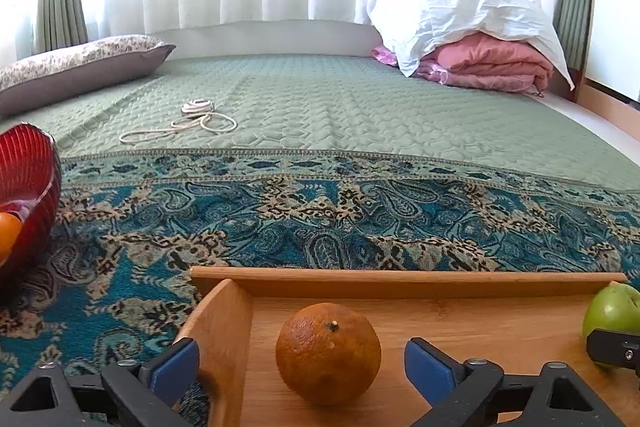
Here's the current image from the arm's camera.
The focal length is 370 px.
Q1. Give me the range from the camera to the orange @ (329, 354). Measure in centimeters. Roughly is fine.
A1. 16 cm

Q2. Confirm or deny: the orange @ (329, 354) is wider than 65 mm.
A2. no

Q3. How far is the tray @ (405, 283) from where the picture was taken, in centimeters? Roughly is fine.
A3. 24 cm

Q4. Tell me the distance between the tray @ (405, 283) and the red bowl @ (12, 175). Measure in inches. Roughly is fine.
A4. 16 in

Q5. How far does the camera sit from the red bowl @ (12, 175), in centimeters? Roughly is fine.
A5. 30 cm

